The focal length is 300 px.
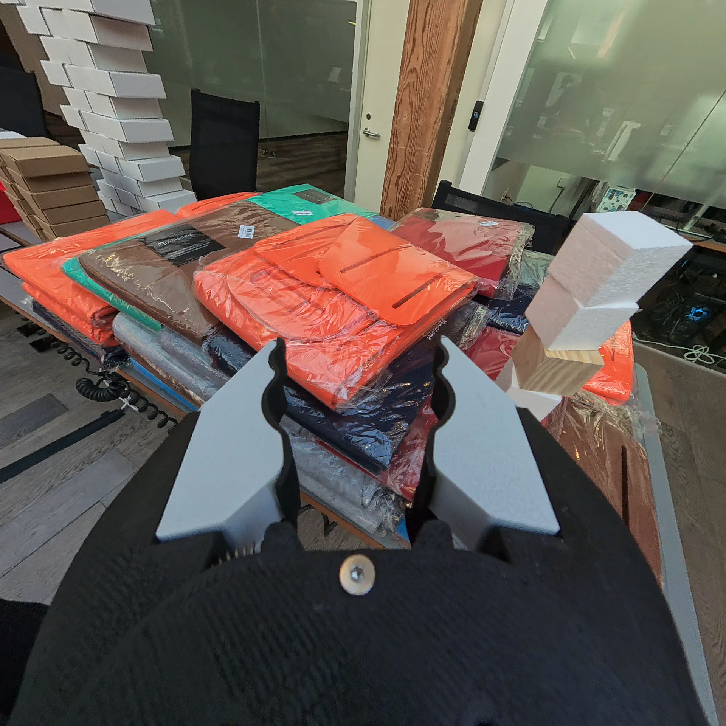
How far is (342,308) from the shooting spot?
36.4 cm

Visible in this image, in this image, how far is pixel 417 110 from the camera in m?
1.049

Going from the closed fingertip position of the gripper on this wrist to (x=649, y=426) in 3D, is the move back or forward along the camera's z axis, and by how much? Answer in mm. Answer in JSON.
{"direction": "forward", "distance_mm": 309}

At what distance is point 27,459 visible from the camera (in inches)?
47.10

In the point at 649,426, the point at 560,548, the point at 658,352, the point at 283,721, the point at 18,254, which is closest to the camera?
the point at 283,721

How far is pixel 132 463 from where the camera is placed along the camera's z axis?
4.039 ft

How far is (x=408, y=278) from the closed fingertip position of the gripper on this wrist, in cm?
29.6

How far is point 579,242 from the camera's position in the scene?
0.737ft

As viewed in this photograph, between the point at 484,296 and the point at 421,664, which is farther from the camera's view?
the point at 484,296

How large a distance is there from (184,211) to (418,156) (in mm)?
829

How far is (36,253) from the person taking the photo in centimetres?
58.9

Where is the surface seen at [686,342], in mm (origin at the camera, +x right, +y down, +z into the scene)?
(2451, -159, 2310)

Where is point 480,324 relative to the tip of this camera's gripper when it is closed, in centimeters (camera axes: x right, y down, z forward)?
(19.3, -4.9, 34.3)

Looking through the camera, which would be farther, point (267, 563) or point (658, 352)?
point (658, 352)

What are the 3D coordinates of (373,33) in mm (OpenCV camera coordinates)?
(74, -2273, 2098)

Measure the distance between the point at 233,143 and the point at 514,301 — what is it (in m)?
1.597

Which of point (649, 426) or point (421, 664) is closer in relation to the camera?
point (421, 664)

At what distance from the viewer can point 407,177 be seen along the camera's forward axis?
3.883 ft

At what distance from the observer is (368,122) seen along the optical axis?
7.974 ft

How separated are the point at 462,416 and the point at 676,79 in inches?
104.57

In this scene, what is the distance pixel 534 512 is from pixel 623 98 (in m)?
2.662

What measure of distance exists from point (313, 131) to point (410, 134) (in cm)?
476.6

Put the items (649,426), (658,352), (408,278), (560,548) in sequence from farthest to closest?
(658,352) > (649,426) > (408,278) > (560,548)

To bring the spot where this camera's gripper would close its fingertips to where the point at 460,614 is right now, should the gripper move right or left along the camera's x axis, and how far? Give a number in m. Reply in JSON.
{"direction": "right", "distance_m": 0.016}

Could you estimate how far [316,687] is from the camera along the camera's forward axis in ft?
0.129

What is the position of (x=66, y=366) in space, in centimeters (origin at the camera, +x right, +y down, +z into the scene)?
(-149.9, 1.6, 154.1)

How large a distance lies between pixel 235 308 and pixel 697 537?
1.981 m
